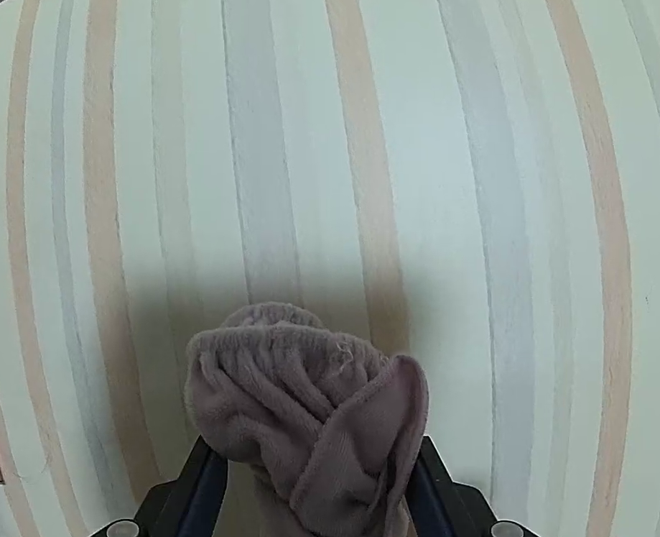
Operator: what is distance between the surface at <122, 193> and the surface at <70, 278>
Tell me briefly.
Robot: Approximately 3.9 cm.
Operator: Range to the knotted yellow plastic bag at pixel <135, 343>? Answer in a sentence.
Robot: There isn't a knotted yellow plastic bag in this view.
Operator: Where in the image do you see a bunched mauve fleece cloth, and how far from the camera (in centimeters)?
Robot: <317, 449>, 8.2 cm
